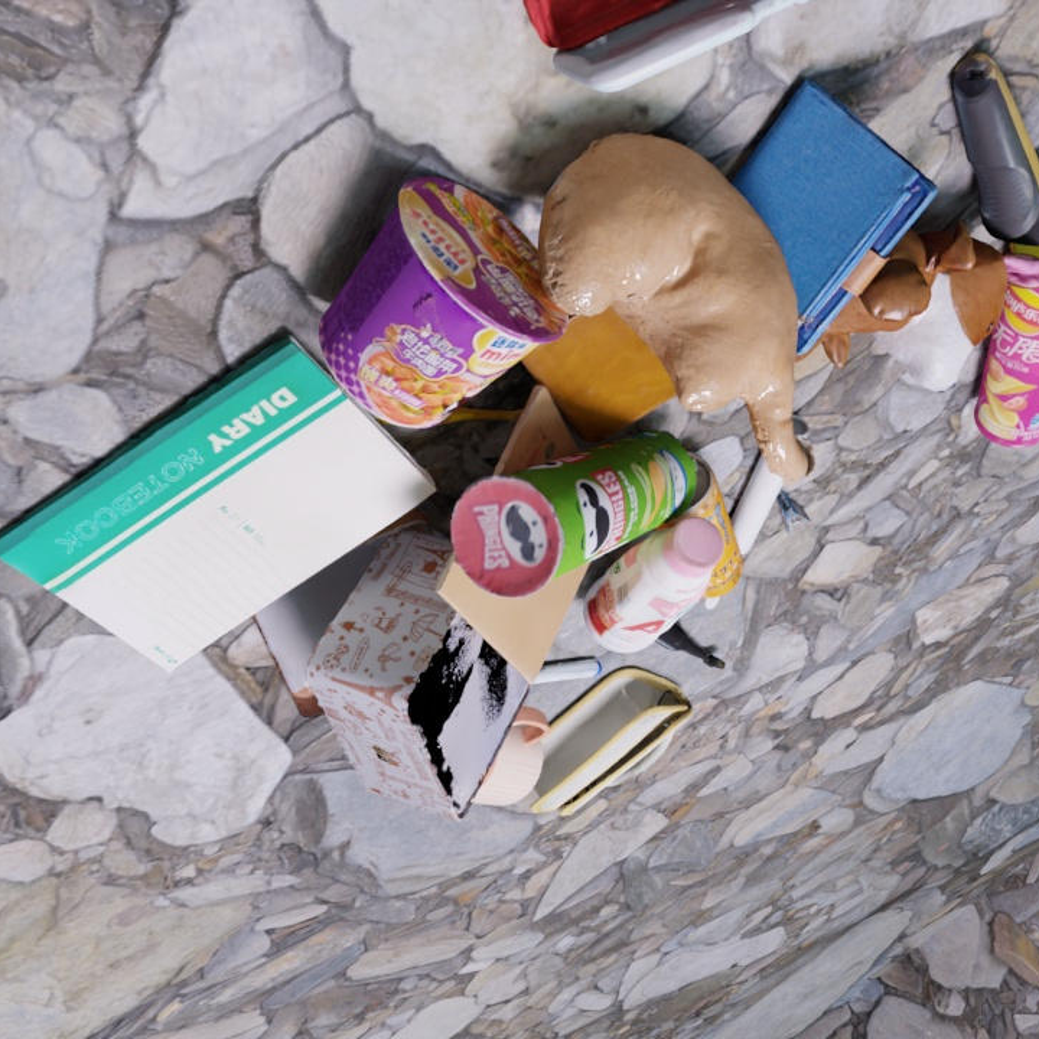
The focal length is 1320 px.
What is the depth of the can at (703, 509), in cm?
104.0
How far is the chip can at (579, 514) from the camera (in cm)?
85.3
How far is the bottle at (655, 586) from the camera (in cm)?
99.9
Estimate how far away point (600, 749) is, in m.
1.251
